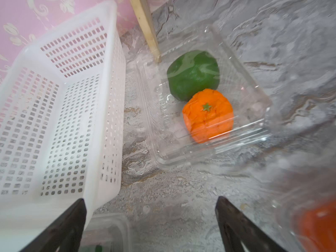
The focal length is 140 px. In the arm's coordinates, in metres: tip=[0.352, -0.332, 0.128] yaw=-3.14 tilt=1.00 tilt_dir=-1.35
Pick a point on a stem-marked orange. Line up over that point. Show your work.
Stem-marked orange: at (207, 115)
Spot straight below the gripper: (177, 204)
Error right in the picture ≈ 0.052 m
Error up in the picture ≈ 0.087 m
Picture right, in the arm's axes = (cos(yaw), sin(yaw)) = (cos(-3.14), sin(-3.14)) = (-1.000, -0.002)
Picture up, in the arm's axes = (-sin(yaw), cos(yaw)) = (0.002, -1.000)
Move = error right × picture right + error up × picture up = 0.052 × (-1.000, -0.002) + 0.087 × (0.002, -1.000) = (-0.052, -0.087) m
Goal = tip + move = (0.352, -0.332) + (-0.052, -0.087) = (0.300, -0.419) m
Distance to move = √((-0.052)² + (-0.087)²) = 0.101 m
Lined up before the move (within 0.02 m)? 0.101 ≥ 0.02, so no
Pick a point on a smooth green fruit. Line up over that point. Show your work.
Smooth green fruit: at (193, 74)
Spot straight below the gripper: (177, 204)
Error right in the picture ≈ 0.044 m
Error up in the picture ≈ 0.144 m
Picture right, in the arm's axes = (cos(yaw), sin(yaw)) = (cos(-3.14), sin(-3.14)) = (-1.000, -0.002)
Picture up, in the arm's axes = (-sin(yaw), cos(yaw)) = (0.002, -1.000)
Move = error right × picture right + error up × picture up = 0.044 × (-1.000, -0.002) + 0.144 × (0.002, -1.000) = (-0.044, -0.144) m
Goal = tip + move = (0.352, -0.332) + (-0.044, -0.144) = (0.308, -0.476) m
Distance to move = √((-0.044)² + (-0.144)²) = 0.151 m
Lined up before the move (within 0.02 m)? 0.151 ≥ 0.02, so no
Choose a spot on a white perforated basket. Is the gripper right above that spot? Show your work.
White perforated basket: at (38, 108)
Spot straight below the gripper: (177, 204)
Error right in the picture ≈ -0.298 m
Error up in the picture ≈ 0.181 m
Picture right, in the arm's axes = (cos(yaw), sin(yaw)) = (cos(-3.14), sin(-3.14)) = (-1.000, -0.002)
Picture up, in the arm's axes = (-sin(yaw), cos(yaw)) = (0.002, -1.000)
Move = error right × picture right + error up × picture up = -0.298 × (-1.000, -0.002) + 0.181 × (0.002, -1.000) = (0.298, -0.180) m
Goal = tip + move = (0.352, -0.332) + (0.298, -0.180) = (0.650, -0.512) m
Distance to move = √(0.298² + (-0.180)²) = 0.348 m
Lined up (within 0.02 m)? 0.348 ≥ 0.02, so no
